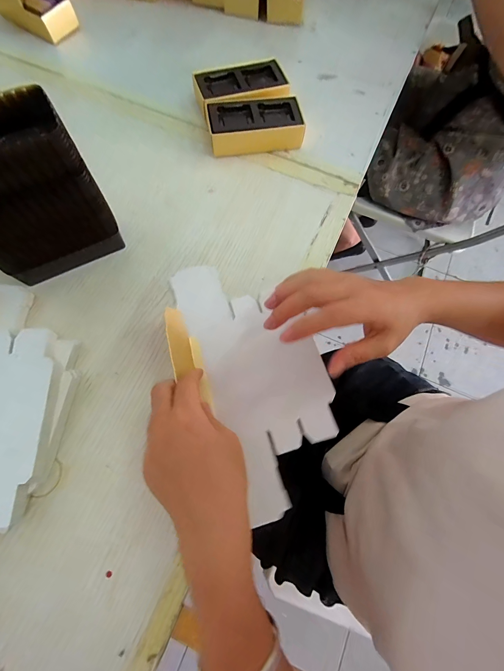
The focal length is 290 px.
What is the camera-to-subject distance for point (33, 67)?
0.417 metres

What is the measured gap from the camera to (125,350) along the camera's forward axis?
294 mm

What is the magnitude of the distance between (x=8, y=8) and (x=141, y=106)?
231mm

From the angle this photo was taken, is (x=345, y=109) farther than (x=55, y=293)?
Yes

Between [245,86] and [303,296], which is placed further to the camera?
[245,86]

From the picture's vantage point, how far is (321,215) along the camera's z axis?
353 millimetres

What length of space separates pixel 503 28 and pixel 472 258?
1.025m

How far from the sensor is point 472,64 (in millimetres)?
593

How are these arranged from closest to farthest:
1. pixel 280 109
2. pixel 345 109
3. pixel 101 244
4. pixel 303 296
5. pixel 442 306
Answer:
pixel 303 296
pixel 442 306
pixel 101 244
pixel 280 109
pixel 345 109

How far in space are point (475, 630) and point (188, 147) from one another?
0.501m

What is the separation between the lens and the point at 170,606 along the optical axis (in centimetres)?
23.1

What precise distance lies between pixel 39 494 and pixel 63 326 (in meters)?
0.151

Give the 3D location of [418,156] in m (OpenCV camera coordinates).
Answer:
(0.366, -0.395, 0.647)

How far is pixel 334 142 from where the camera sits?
0.386 meters

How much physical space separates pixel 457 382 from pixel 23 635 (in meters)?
1.178

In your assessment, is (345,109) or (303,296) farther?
(345,109)

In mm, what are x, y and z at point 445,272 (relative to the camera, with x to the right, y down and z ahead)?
(783, -254, 1187)

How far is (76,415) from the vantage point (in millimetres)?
270

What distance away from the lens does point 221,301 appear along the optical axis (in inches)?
12.22

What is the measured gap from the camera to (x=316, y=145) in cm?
38.1

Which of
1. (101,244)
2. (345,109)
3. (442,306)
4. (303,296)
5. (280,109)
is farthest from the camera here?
(345,109)

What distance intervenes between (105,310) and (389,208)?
2.308 ft

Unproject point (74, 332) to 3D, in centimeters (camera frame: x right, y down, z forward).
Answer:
(-17.6, -0.3, 29.3)
